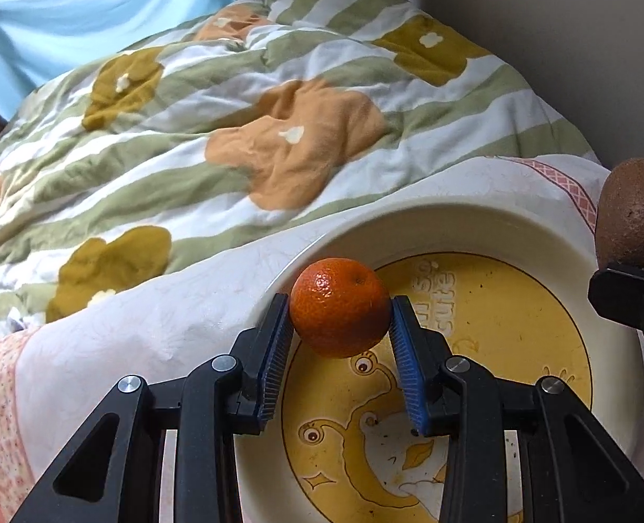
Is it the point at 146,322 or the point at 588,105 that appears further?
the point at 588,105

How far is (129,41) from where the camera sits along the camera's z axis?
83.8 cm

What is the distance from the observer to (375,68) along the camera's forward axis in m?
0.48

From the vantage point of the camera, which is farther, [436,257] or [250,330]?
[436,257]

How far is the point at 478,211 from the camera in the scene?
0.478ft

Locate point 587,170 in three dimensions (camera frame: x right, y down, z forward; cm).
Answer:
(20.3, -6.3, 17.8)

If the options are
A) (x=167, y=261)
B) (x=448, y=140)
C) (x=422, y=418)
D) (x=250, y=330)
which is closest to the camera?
(x=422, y=418)

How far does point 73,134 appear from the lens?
0.54 m

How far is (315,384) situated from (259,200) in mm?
325

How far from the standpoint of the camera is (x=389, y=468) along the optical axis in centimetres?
12.5

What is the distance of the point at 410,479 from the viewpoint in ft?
0.40

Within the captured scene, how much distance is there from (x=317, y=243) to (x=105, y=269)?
0.41m

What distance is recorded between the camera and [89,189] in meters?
0.48

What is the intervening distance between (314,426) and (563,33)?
84.5 centimetres

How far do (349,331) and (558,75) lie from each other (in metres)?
0.83

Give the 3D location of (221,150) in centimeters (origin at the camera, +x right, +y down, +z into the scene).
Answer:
(-15.9, -16.8, 46.4)

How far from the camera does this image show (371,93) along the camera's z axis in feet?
1.53
